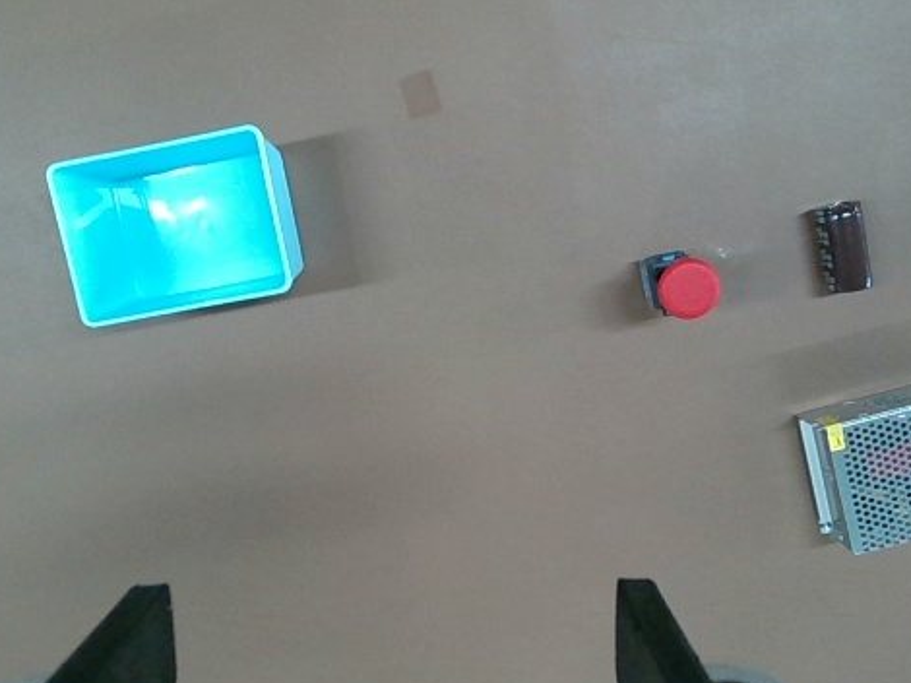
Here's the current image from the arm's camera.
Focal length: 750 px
Please estimate how far the red button at pixel (x=687, y=286) lies ahead of the gripper tips along its pointing axis.
It's 31.5 cm.
Left of the end effector or right of it, where's the red button at pixel (x=687, y=286)?
The answer is right.
how much up/down does the arm need to go, in the end effector's frame, to face the red button at pixel (x=687, y=286) straight on
Go 5.3 cm up.
